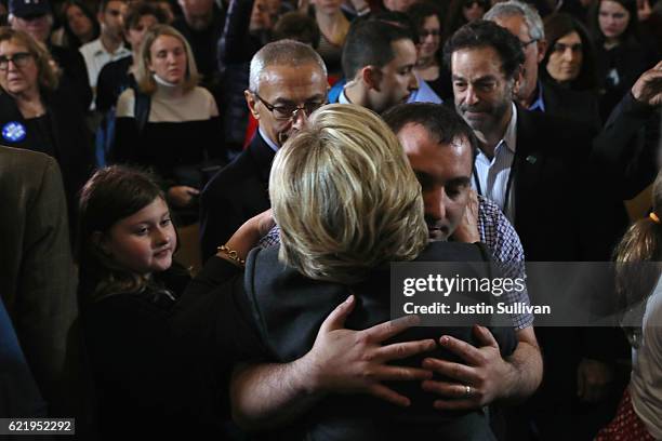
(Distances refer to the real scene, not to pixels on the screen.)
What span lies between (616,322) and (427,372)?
4.36 ft

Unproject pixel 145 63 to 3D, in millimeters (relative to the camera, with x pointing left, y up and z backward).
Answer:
(954, 810, -4734)

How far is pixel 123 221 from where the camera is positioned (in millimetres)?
2197

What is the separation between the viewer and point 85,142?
4691 mm

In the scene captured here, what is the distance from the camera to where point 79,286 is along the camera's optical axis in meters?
2.12

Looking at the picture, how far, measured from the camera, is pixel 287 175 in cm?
152

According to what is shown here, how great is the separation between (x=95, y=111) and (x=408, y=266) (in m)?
4.99

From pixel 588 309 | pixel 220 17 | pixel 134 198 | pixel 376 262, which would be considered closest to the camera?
pixel 376 262

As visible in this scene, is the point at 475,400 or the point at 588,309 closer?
the point at 475,400

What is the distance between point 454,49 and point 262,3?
8.84ft

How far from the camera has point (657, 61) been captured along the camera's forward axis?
5129 mm

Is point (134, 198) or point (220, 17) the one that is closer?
point (134, 198)

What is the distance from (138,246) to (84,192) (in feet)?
0.65

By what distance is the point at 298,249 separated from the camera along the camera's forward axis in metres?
1.53

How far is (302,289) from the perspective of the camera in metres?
1.58

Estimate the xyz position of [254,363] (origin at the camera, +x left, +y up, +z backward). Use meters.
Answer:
(0.14, -0.26, -1.67)

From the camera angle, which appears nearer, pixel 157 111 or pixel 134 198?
pixel 134 198

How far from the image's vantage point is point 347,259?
151cm

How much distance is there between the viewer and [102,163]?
490 cm

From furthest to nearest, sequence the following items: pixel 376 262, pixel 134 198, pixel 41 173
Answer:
pixel 134 198 → pixel 41 173 → pixel 376 262

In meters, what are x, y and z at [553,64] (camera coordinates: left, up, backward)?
(-1.10, 0.78, -4.57)

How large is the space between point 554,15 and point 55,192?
3.42m

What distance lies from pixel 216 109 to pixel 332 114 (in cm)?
337
